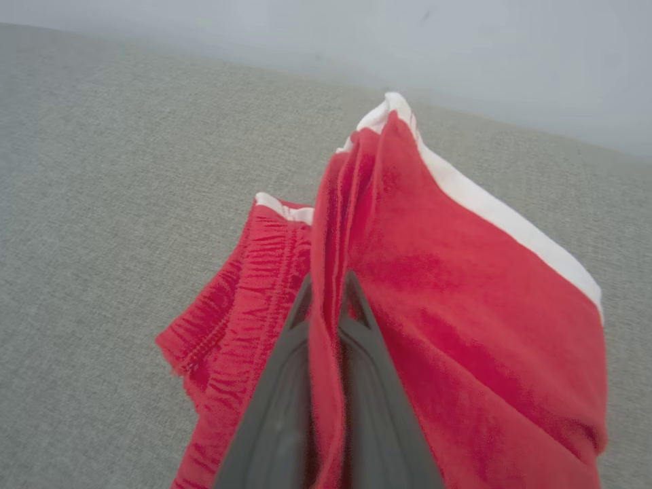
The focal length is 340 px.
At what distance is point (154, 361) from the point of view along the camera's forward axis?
0.159m

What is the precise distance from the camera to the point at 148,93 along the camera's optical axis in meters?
0.271

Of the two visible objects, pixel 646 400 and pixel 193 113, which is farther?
pixel 193 113

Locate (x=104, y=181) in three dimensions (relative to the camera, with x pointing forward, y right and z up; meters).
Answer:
(0.218, -0.140, 0.039)

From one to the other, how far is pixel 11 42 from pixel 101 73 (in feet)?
0.485

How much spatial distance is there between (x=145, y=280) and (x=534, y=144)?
268 millimetres

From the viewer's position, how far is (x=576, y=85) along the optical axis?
35.3cm

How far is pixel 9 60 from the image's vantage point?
1.038 ft

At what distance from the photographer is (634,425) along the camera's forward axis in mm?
131

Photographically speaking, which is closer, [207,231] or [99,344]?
[99,344]

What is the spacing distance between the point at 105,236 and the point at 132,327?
0.203ft

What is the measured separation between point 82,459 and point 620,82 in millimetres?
531

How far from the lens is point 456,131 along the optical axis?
24.3 cm

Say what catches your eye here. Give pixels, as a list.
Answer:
- red shorts [451,271]

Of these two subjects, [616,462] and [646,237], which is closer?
[616,462]

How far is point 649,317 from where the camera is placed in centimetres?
15.6

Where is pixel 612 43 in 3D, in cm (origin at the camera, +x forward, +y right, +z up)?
(31.2, 28.1, 19.8)

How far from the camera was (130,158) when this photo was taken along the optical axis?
0.752ft
